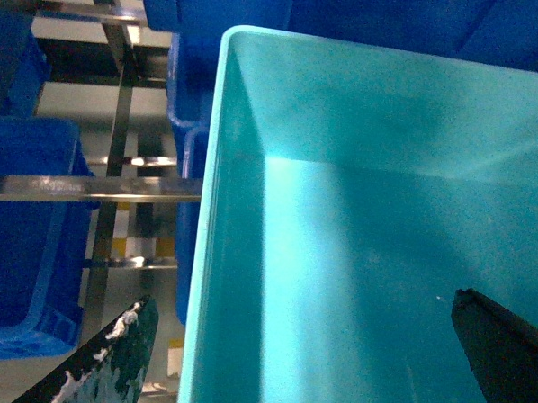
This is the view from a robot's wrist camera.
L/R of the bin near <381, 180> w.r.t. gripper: right
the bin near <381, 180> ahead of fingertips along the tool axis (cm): 21.1
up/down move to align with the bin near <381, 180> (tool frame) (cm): down by 5.6
